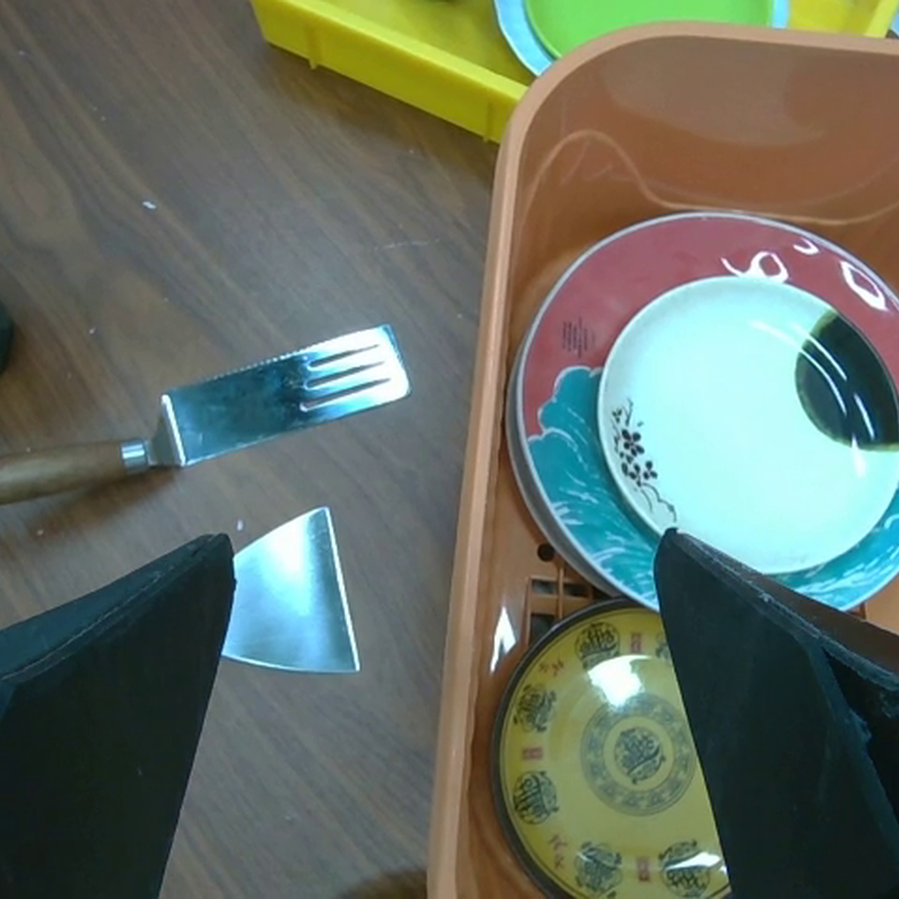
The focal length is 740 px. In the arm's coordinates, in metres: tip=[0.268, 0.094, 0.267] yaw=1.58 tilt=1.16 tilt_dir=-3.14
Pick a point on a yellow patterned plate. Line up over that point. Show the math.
Yellow patterned plate: pixel (598, 785)
Going straight down, the gripper lands at: (439, 626)
Gap right in the picture ≈ 0.075 m
Gap up in the picture ≈ -0.075 m
Picture right, in the arm's axes = (cos(yaw), sin(yaw)) = (cos(1.58), sin(1.58)) = (-0.009, 1.000)
Picture up, in the arm's axes = (-sin(yaw), cos(yaw)) = (-1.000, -0.009)
Move = gap right * picture right + gap up * picture up = 0.075 * (-0.009, 1.000) + (-0.075) * (-1.000, -0.009) = (0.074, 0.076) m
New position = tip + move = (0.268, 0.094) + (0.074, 0.076) = (0.342, 0.170) m
Length of the move = sqrt(0.074^2 + 0.076^2) = 0.106 m
Already lined up (within 0.02 m)? 0.106 >= 0.02, so no
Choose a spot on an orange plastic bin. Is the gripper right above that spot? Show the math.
Orange plastic bin: pixel (890, 148)
Going straight down, the gripper lands at: (439, 626)
Gap right in the picture ≈ 0.203 m
Gap up in the picture ≈ 0.204 m
Picture right, in the arm's axes = (cos(yaw), sin(yaw)) = (cos(1.58), sin(1.58)) = (-0.009, 1.000)
Picture up, in the arm's axes = (-sin(yaw), cos(yaw)) = (-1.000, -0.009)
Move = gap right * picture right + gap up * picture up = 0.203 * (-0.009, 1.000) + 0.204 * (-1.000, -0.009) = (-0.206, 0.201) m
New position = tip + move = (0.268, 0.094) + (-0.206, 0.201) = (0.062, 0.295) m
Length of the move = sqrt((-0.206)^2 + 0.201^2) = 0.288 m
Lined up (within 0.02 m)? 0.288 >= 0.02, so no
